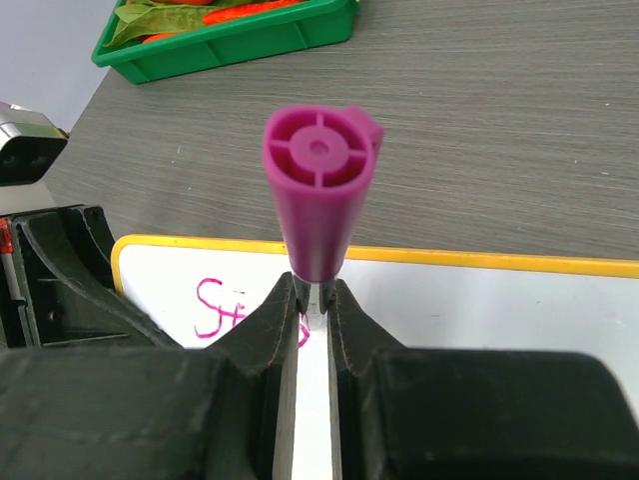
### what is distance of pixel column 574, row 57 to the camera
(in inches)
13.4in.

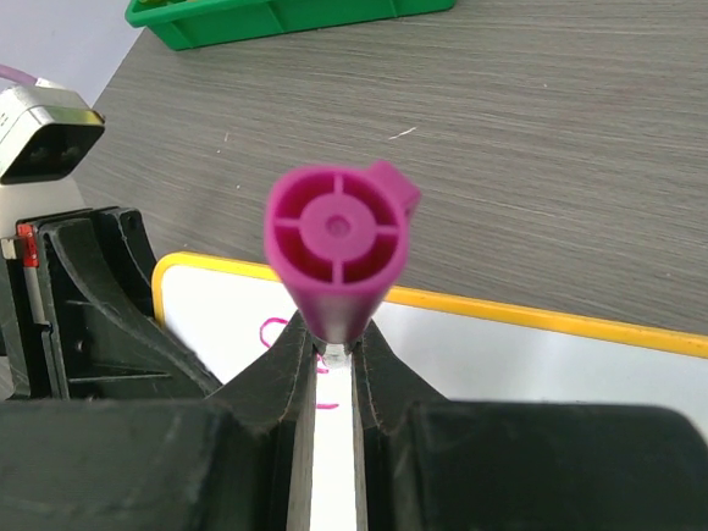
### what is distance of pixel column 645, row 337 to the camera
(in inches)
5.9in.

